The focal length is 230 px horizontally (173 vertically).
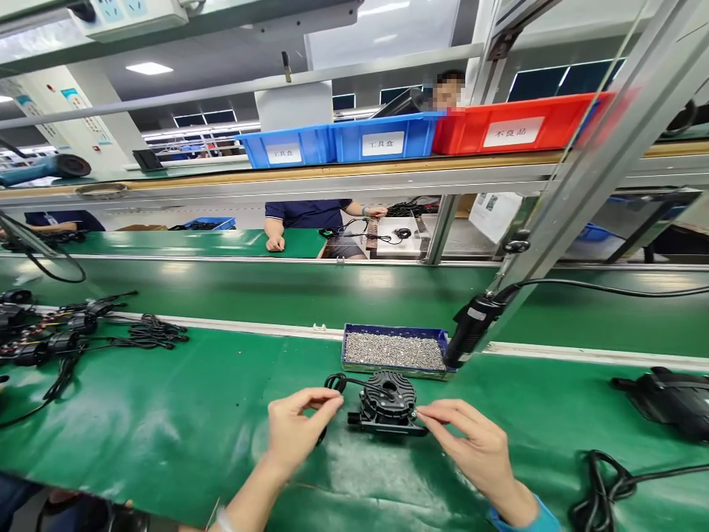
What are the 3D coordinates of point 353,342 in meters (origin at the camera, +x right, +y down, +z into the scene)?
(-0.007, 0.249, 0.571)

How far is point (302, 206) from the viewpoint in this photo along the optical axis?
132.3 centimetres

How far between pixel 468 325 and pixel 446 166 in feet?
0.97

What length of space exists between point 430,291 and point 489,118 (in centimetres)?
70.3

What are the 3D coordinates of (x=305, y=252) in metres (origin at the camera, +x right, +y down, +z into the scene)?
(-0.236, -0.083, 1.071)

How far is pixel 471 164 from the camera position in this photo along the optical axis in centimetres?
32.1

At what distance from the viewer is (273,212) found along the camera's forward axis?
126.7 cm

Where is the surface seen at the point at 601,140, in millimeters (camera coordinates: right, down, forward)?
(240, -165, 268)

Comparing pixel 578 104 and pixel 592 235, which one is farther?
pixel 592 235

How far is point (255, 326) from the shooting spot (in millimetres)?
623

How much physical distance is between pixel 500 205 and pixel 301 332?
0.91m

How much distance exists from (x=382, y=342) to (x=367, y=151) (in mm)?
528

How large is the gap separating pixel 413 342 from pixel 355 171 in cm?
51.4

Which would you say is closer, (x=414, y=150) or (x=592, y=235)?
(x=414, y=150)

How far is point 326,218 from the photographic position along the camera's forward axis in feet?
4.55

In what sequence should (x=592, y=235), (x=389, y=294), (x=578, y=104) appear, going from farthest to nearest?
(x=592, y=235)
(x=389, y=294)
(x=578, y=104)

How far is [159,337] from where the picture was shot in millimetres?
577

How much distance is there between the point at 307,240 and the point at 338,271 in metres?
0.41

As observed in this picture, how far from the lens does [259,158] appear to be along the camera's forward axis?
324mm

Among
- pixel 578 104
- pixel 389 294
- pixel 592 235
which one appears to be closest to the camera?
pixel 578 104

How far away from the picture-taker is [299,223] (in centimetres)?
139.3

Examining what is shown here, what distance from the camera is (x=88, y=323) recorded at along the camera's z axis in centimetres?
59.5

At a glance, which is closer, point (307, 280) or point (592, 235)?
point (307, 280)
